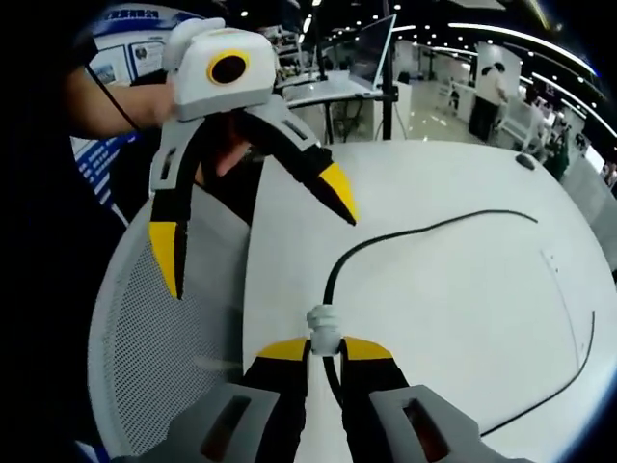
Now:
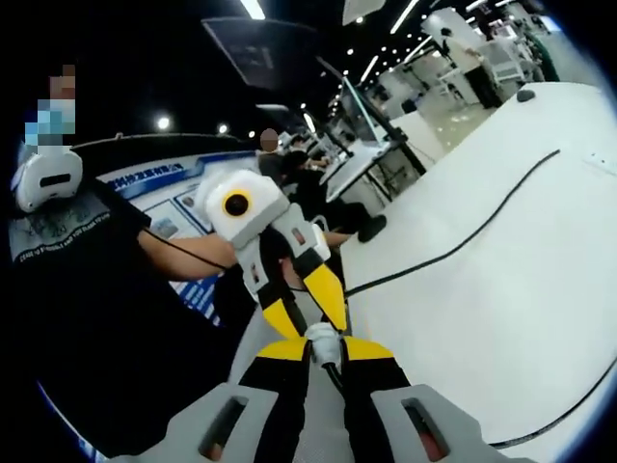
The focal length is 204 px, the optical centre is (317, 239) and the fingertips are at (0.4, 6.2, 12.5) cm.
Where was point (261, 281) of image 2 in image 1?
[168, 180]
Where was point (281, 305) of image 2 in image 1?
[173, 232]
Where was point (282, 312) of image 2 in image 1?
[170, 241]
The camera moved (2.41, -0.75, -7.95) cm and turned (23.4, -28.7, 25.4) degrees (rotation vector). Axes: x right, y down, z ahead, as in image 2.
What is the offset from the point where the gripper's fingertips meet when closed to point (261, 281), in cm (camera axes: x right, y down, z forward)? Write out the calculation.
Match in image 1: (168, 180)
Lens distortion: too large to triangulate
Depth ≈ 17.7 cm
Right of the camera ≈ -5.0 cm
Down from the camera ≈ 3.8 cm
Offset = (right, down, depth) - fingertips = (-5.0, 3.8, 17.7) - (0.4, 6.2, 12.5) = (-5.4, -2.4, 5.2) cm
Between the fingers? no
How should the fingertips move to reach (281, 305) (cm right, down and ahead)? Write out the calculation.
Match in image 1: (173, 232)
Lens distortion: large, but it mostly cancels out here
Without the rotation = (173, 232) rotated by (-23.4, 28.7, -25.4) degrees = (311, 350)
Shift in y = 350 - 305 = 45 px
Pixels from centre = 350 - 239 = 111 px
Depth = (focal length × move down - pixels from centre × move ahead) / shift = (204 × (-0.75) - 111 × (-7.95)) / 45 = (-153 - (-882.45)) / 45 = 729.45 / 45 = 16.2 cm
Right of the camera ≈ -2.9 cm
Down from the camera ≈ 5.5 cm
Offset = (right, down, depth) - fingertips = (-2.9, 5.5, 16.2) - (0.4, 6.2, 12.5) = (-3.3, -0.7, 3.7) cm
Between the fingers? no
